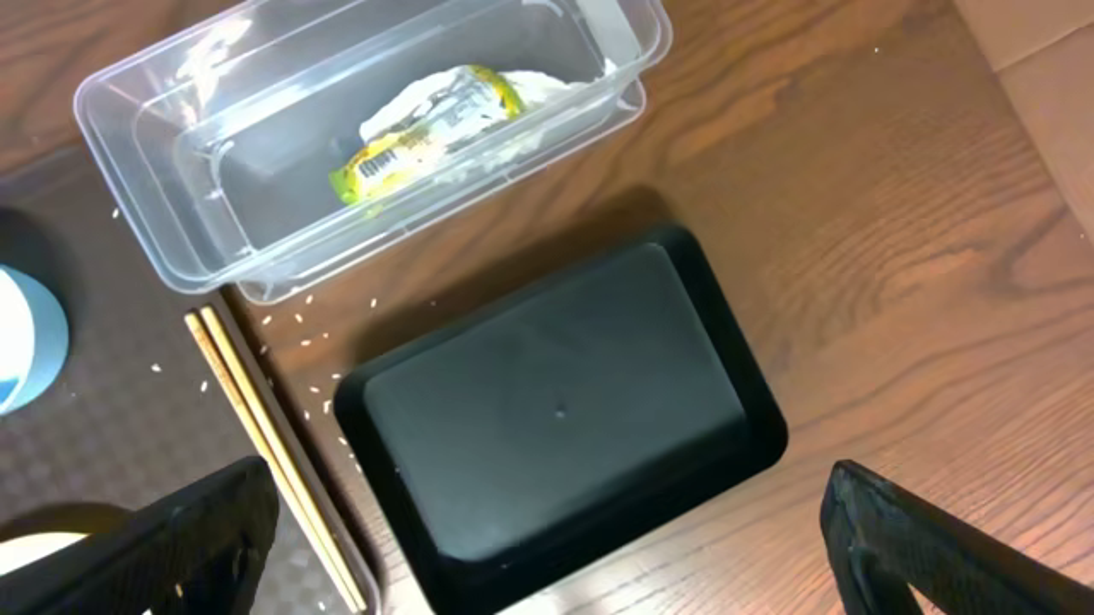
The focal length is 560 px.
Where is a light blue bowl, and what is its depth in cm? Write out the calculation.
Pixel: (31, 315)
Edge pixels: (34, 281), (34, 398)
Apparent size = 398 − 281 = 117 px
Actual size ≈ 7.8 cm
Distance from the camera = focal length × actual size / apparent size = 560 × 7.8 / 117 = 37.3 cm
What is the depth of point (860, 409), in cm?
42.5
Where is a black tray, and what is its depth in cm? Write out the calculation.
Pixel: (571, 415)
Edge pixels: (383, 510), (742, 334)
Apparent size = √((742 − 383)² + (510 − 334)²) = 400 px
Actual size ≈ 27.7 cm
Distance from the camera = focal length × actual size / apparent size = 560 × 27.7 / 400 = 38.8 cm
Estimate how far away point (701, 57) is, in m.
0.425
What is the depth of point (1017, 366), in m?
0.436
